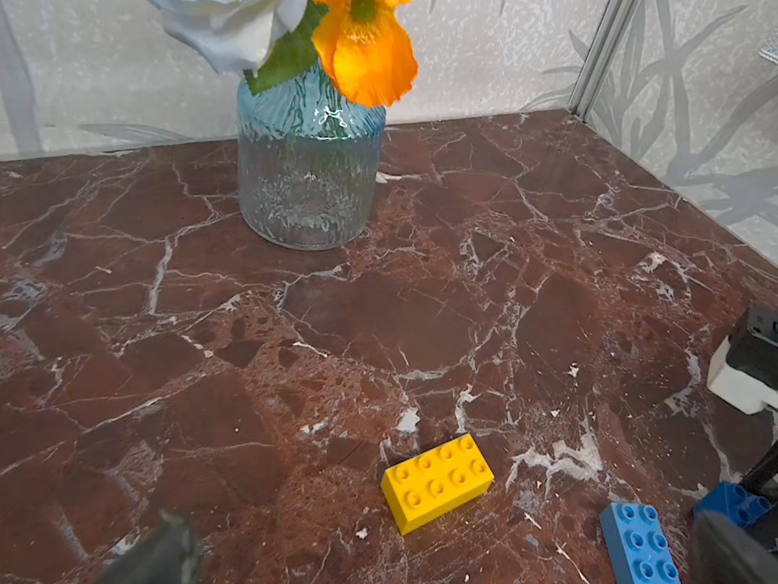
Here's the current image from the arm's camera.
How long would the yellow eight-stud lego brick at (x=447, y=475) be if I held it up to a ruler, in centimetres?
6.5 centimeters
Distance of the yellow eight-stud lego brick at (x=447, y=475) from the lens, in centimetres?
30.9 centimeters
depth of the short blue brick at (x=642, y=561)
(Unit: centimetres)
29.7 centimeters
